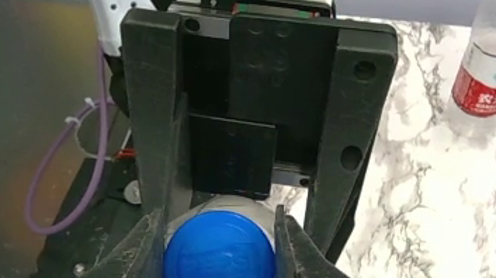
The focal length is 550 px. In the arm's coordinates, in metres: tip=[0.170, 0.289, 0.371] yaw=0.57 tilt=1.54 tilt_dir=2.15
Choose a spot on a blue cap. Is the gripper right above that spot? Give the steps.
Blue cap: at (219, 254)
Going straight down, the gripper lands at: (221, 228)
Offset right in the picture ≈ -0.001 m
Offset up in the picture ≈ -0.010 m
Picture right, in the arm's axes = (cos(yaw), sin(yaw)) = (cos(0.57), sin(0.57)) = (0.842, 0.540)
Picture up, in the arm's axes = (-sin(yaw), cos(yaw)) = (-0.540, 0.842)
Move = offset right × picture right + offset up × picture up = -0.001 × (0.842, 0.540) + (-0.010) × (-0.540, 0.842) = (0.005, -0.009) m
Target = tip + move = (0.170, 0.289) + (0.005, -0.009) = (0.175, 0.280) m
Length of the move = √(0.005² + (-0.009)²) = 0.010 m
Lined up (within 0.02 m)? 0.010 < 0.02, so yes
